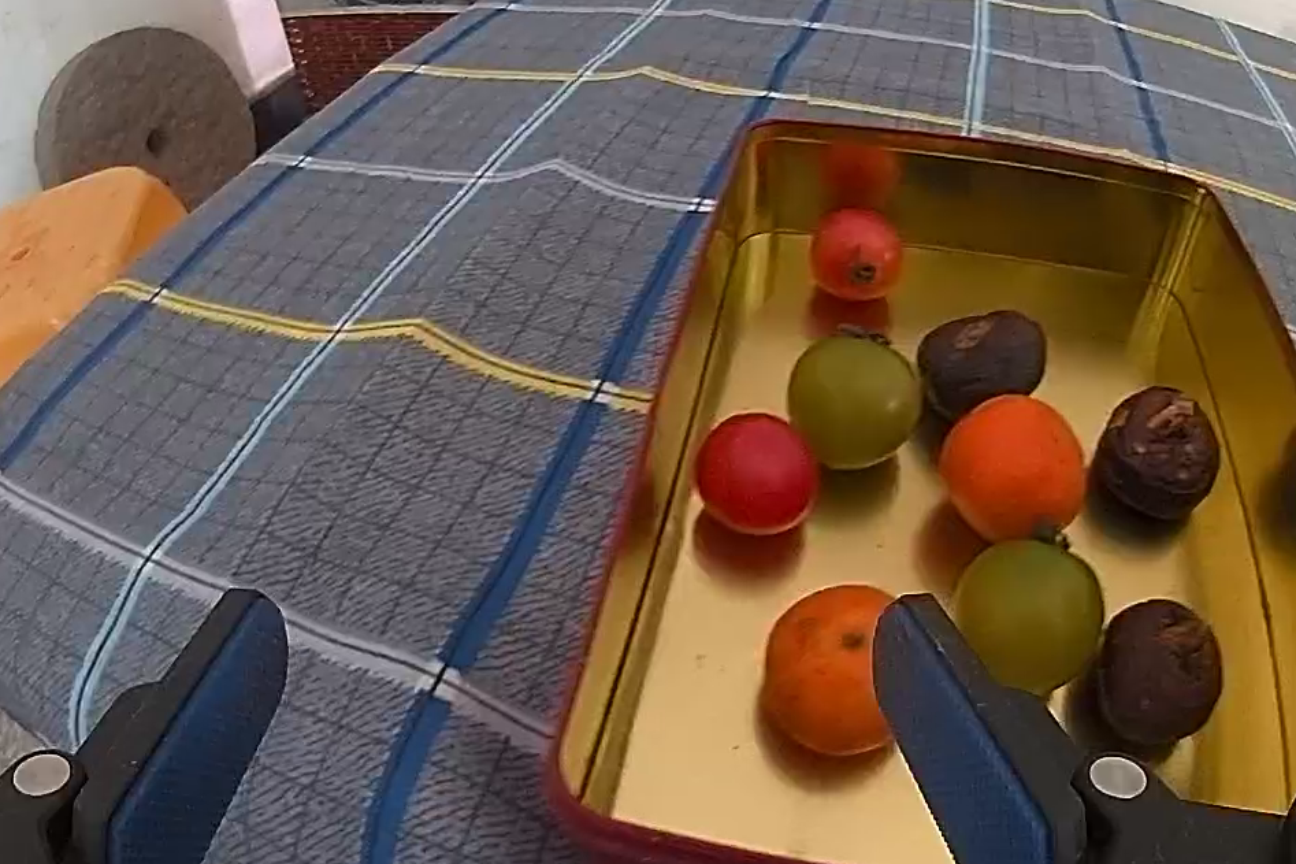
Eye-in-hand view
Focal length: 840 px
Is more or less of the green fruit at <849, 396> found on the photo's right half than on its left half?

More.

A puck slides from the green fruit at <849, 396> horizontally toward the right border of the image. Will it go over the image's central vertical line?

No.

